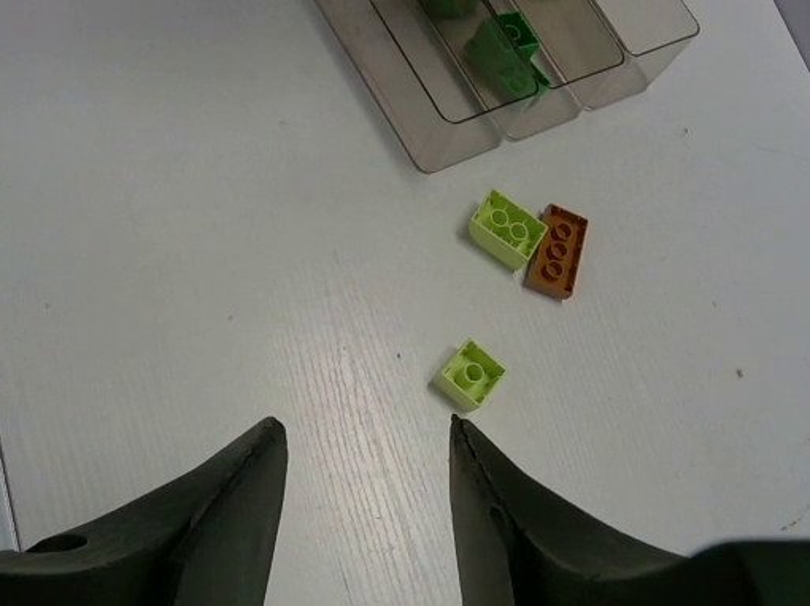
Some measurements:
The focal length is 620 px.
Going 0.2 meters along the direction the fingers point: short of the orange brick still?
yes
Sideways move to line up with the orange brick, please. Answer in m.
0.117 meters right to line up with the orange brick.
